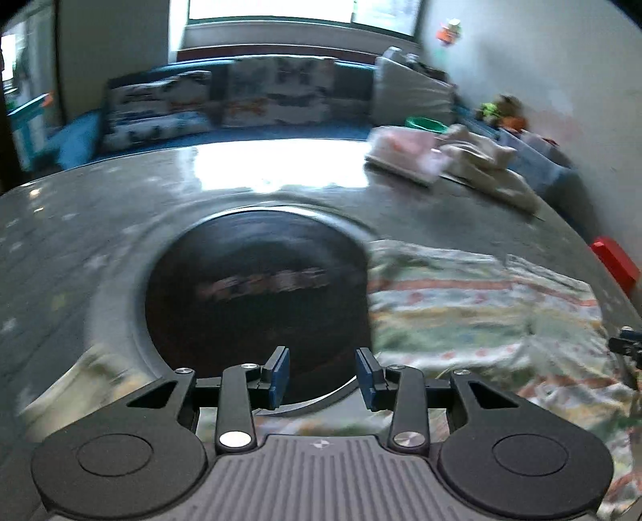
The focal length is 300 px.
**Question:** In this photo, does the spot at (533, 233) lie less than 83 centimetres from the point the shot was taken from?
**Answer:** Yes

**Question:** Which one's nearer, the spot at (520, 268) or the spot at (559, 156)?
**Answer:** The spot at (520, 268)

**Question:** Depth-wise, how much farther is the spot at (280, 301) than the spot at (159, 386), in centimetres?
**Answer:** 17 centimetres

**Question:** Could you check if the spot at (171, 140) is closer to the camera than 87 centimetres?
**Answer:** No

